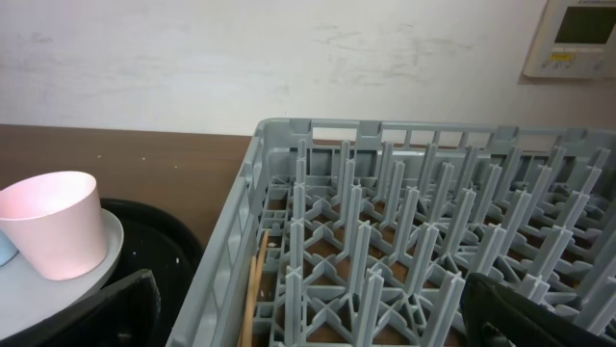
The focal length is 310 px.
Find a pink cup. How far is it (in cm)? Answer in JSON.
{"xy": [50, 203], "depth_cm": 30.1}
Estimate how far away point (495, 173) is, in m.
0.36
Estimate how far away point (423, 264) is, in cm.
27.0
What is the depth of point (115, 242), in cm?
31.5
